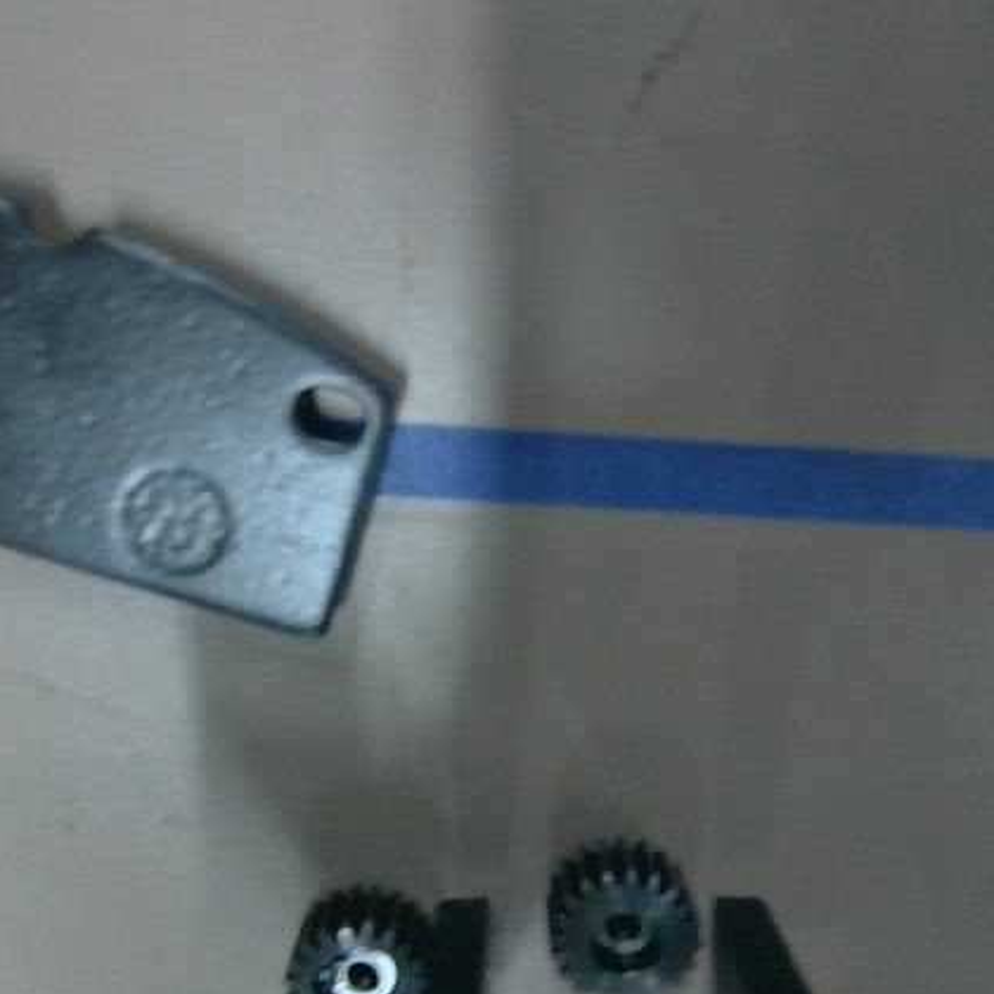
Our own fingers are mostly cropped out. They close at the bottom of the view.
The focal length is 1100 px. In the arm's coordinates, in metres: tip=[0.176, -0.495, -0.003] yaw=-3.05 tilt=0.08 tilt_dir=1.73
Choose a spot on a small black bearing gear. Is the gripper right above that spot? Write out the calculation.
Small black bearing gear: at (621, 912)
Where the gripper would land: (600, 965)
Error right in the picture ~ 0.002 m
Error up in the picture ~ 0.010 m
Picture right, in the arm's axes = (cos(yaw), sin(yaw)) = (cos(-3.05), sin(-3.05)) = (-0.996, -0.091)
Picture up, in the arm's axes = (-sin(yaw), cos(yaw)) = (0.091, -0.996)
Move = error right * picture right + error up * picture up = 0.002 * (-0.996, -0.091) + 0.010 * (0.091, -0.996) = (-0.001, -0.010) m
New position = tip + move = (0.176, -0.495) + (-0.001, -0.010) = (0.175, -0.505) m
Length of the move = sqrt((-0.001)**2 + (-0.010)**2) = 0.010 m
Lined up (within 0.02 m)? 0.010 < 0.02, so yes
